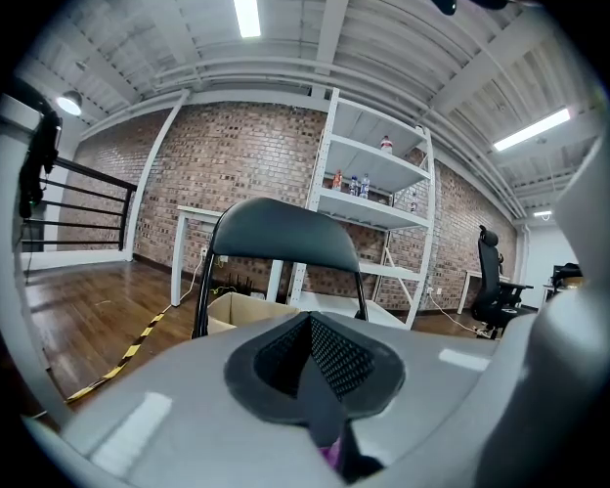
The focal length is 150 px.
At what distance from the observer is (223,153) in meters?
1.425

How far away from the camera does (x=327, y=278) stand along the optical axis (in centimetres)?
152.9

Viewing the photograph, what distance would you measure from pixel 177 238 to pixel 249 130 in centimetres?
145.7

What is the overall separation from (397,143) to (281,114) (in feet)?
4.582

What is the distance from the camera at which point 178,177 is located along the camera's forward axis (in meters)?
1.380

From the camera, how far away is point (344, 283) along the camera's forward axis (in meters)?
1.543

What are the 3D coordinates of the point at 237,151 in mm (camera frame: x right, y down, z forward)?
(-780, -1064, 1439)

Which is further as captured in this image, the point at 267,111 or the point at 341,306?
the point at 267,111

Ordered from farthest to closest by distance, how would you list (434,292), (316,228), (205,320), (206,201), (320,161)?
(434,292) → (206,201) → (320,161) → (316,228) → (205,320)

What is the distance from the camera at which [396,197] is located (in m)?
1.556

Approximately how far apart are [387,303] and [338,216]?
1.233 m

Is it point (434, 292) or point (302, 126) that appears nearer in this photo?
point (302, 126)

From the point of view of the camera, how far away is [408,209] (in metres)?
1.641

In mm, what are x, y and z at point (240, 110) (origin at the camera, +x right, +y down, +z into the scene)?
(-826, -1710, 1419)

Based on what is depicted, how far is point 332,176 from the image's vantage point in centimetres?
147.6

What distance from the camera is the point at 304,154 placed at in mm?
1504

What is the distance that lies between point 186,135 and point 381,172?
2.405 m

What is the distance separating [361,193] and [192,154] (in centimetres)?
198.3

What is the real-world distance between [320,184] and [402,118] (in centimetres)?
196.1

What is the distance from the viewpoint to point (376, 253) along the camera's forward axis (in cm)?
157.7

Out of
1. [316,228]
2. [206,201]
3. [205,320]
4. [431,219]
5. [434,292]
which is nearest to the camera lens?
[205,320]

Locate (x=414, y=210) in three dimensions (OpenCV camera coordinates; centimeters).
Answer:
(91.4, -27.5, 104.5)

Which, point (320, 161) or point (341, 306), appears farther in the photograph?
point (341, 306)
